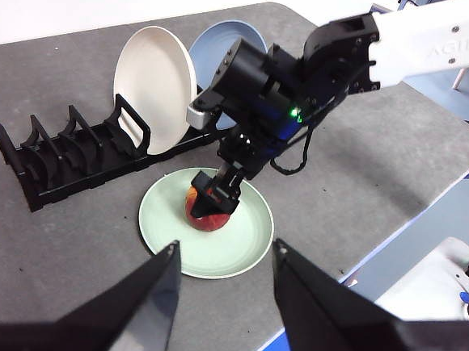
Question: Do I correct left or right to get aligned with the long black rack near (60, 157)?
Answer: Left

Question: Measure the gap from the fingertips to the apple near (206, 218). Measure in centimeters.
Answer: 38 cm

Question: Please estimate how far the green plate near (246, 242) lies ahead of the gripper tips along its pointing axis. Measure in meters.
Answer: 0.36 m

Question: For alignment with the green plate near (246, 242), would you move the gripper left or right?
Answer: Right

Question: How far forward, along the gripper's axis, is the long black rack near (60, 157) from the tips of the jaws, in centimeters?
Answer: 37 cm

